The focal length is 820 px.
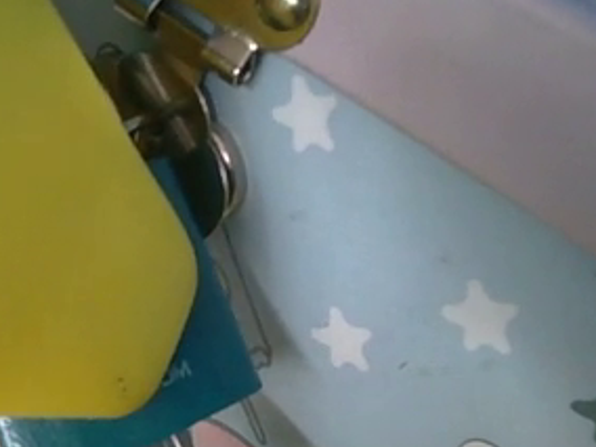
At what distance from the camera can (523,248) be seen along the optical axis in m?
0.072

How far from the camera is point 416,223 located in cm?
7.6

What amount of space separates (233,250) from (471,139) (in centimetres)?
3.1

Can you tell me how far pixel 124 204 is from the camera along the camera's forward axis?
0.209 feet

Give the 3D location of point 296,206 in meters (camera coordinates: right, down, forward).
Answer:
(0.000, -0.002, 0.081)

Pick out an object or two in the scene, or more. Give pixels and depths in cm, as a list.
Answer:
- tin [565, 265]: 7.0 cm
- padlock [183, 349]: 7.4 cm

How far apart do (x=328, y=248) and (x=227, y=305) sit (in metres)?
0.012

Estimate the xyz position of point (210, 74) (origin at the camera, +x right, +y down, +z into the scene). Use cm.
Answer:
(-0.8, -1.4, 7.8)

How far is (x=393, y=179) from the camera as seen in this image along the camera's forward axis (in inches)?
2.97

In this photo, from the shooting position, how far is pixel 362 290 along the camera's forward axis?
81 mm

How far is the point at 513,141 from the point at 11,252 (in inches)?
1.48

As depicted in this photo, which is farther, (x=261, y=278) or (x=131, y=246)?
(x=261, y=278)

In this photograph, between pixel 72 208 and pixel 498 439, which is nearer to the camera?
pixel 72 208

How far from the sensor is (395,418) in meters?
0.085

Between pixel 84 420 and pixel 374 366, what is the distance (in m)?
0.030

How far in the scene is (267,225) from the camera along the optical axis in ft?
0.275

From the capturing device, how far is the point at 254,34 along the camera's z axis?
0.072 metres
